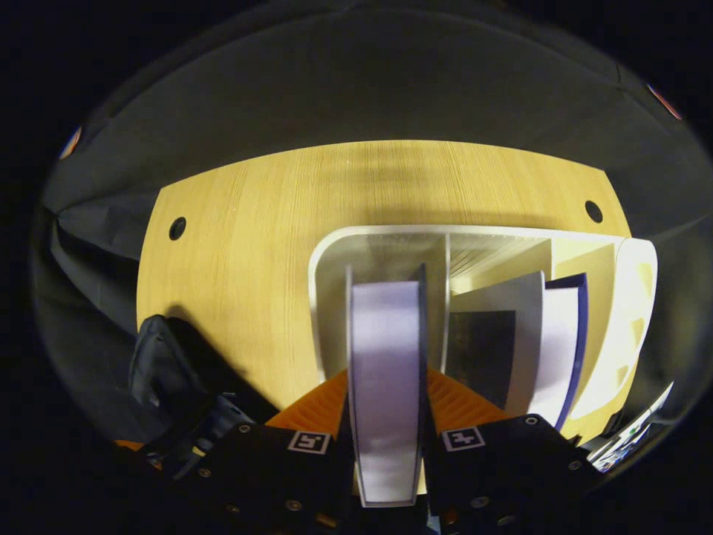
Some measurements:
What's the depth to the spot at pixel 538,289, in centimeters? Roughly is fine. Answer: 8 cm
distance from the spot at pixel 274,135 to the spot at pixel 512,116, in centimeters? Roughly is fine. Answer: 37 cm
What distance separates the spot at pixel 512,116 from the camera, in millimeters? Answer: 220 mm
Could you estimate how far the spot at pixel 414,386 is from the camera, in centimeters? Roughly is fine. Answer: 11 cm
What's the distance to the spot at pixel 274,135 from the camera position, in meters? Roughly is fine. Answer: 0.32 m
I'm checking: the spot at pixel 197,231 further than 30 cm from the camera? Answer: Yep
